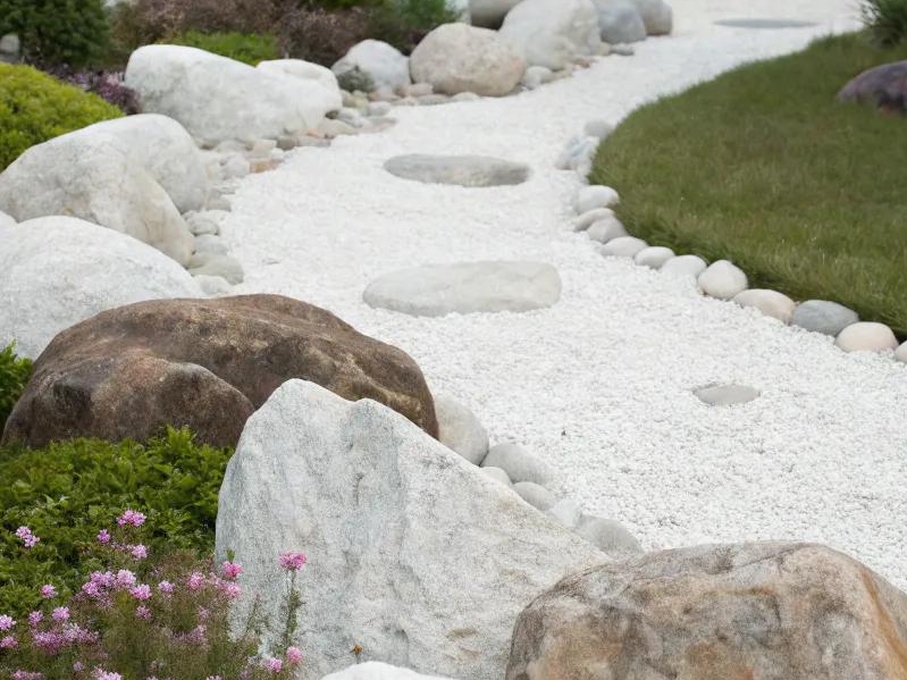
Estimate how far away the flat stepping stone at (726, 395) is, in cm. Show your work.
Edge pixels: (692, 393), (759, 393)
Physical size ≈ 22.9 cm
Size in the image = 759 - 692 = 67 px
Focal length ≈ 1610 px
Distance = focal length * physical size / size in the image = 1610 * 22.9 / 67 = 550.3 cm
